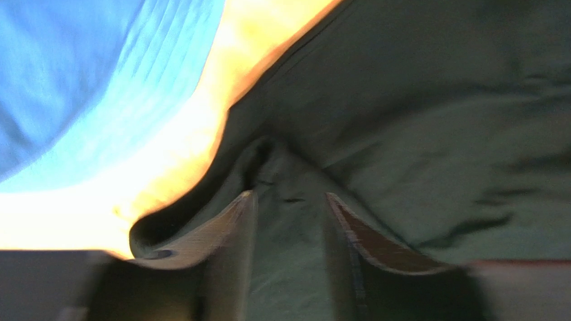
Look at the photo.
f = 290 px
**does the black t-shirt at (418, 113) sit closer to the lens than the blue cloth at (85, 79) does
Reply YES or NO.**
NO.

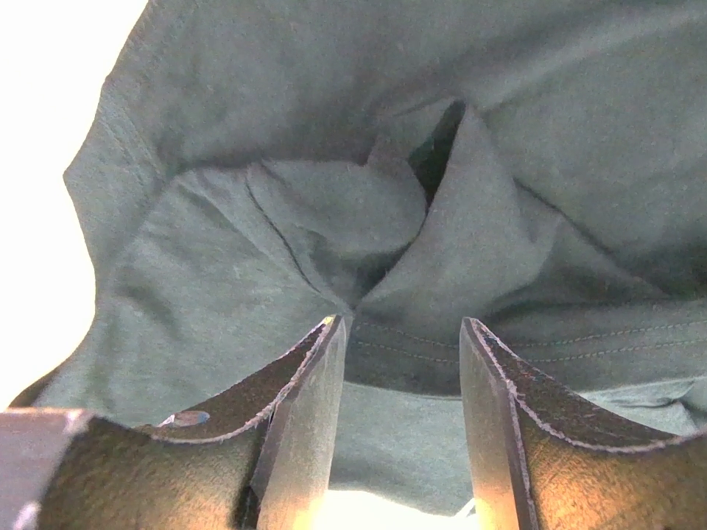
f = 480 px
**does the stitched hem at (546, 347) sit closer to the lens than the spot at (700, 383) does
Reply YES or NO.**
YES.

